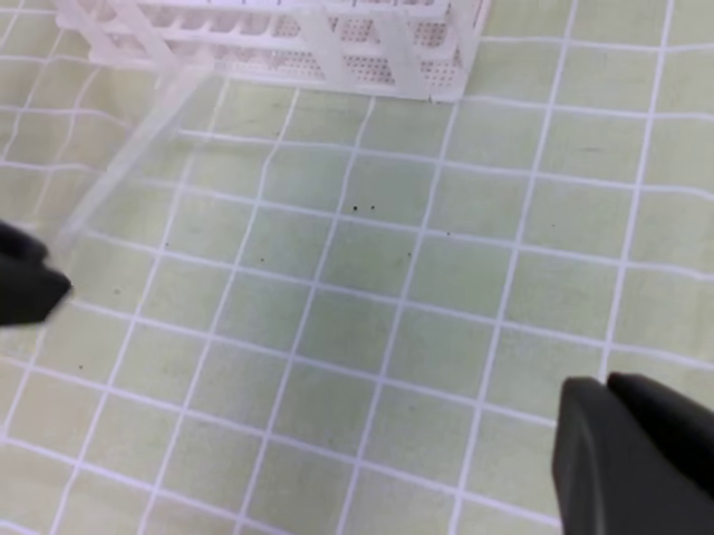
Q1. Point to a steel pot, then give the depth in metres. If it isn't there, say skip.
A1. skip

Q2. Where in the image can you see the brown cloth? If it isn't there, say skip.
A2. skip

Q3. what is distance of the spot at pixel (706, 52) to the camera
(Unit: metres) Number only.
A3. 0.335

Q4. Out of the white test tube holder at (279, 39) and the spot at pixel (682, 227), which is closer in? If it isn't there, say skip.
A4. spot at pixel (682, 227)

